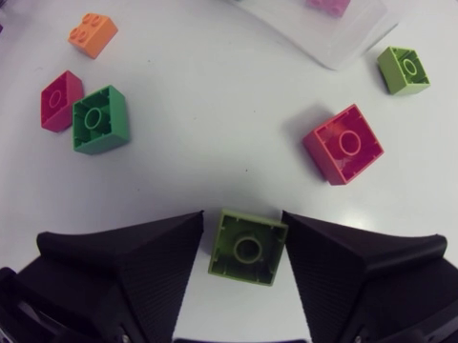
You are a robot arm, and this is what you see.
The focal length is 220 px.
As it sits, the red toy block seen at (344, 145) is 23mm tall.
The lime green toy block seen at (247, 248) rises 17mm from the work surface.
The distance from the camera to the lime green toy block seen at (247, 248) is 101mm.
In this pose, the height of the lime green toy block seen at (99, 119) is 23mm.
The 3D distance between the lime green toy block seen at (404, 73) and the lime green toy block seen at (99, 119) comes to 198mm.
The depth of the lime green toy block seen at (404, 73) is 114mm.
